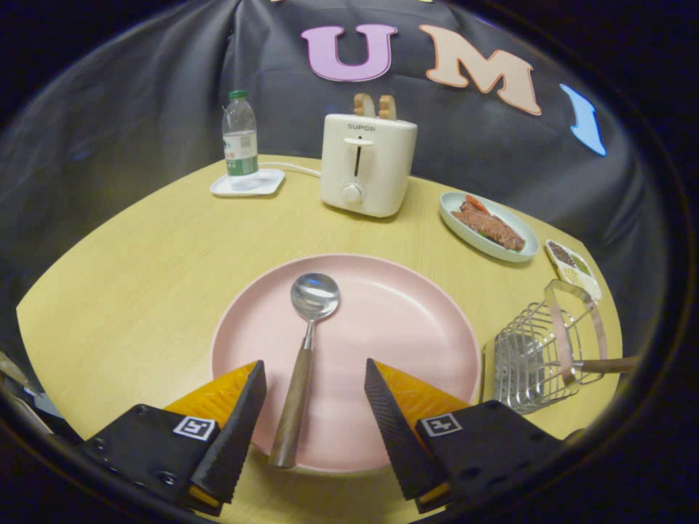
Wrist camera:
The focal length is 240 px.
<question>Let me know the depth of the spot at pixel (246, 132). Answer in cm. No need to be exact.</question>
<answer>32 cm</answer>
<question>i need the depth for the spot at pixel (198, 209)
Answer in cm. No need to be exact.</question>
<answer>33 cm</answer>
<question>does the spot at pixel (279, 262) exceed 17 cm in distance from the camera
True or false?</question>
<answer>true</answer>
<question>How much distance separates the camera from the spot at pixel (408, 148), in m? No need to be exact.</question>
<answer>0.28 m</answer>
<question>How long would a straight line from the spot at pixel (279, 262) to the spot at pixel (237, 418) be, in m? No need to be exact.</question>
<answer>0.20 m</answer>
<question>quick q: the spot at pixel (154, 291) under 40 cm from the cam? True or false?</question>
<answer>true</answer>
